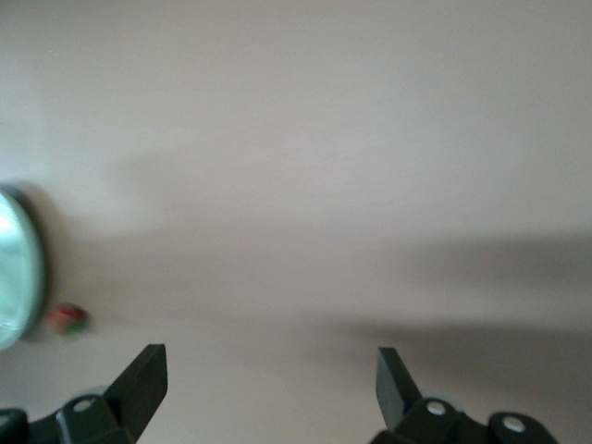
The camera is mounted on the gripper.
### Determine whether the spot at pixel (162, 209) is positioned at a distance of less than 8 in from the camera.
no

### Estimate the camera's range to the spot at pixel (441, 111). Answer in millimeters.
232 mm

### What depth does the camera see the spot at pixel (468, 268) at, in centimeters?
23.3 cm

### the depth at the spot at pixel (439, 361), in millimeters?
245 mm

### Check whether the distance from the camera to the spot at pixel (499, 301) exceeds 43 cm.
no

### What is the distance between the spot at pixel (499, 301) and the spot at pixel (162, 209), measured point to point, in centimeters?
28.3 cm

